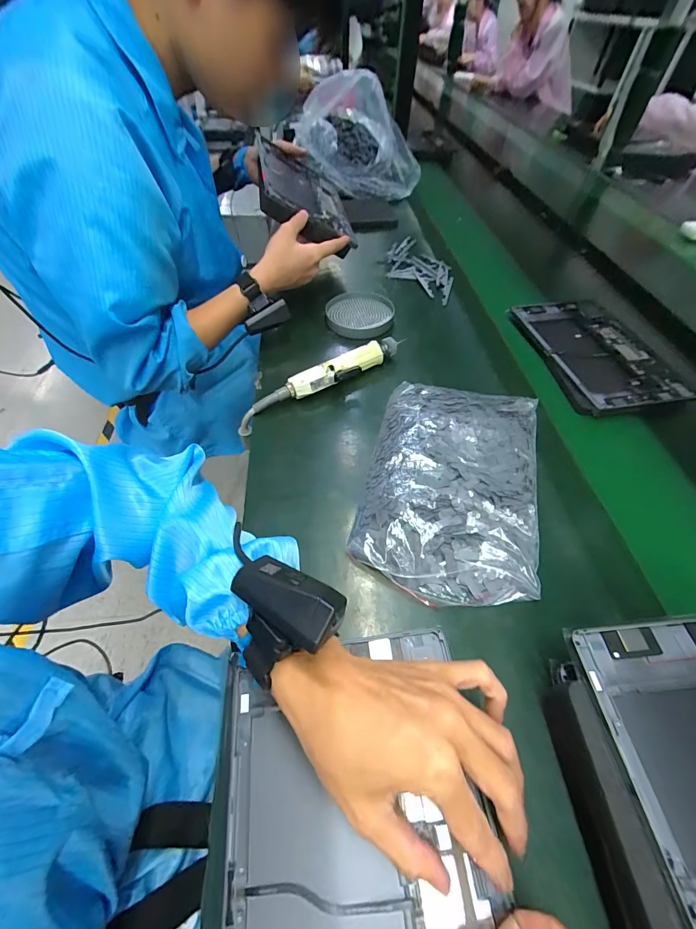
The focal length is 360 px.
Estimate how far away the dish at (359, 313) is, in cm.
62.0
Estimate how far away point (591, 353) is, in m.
0.56
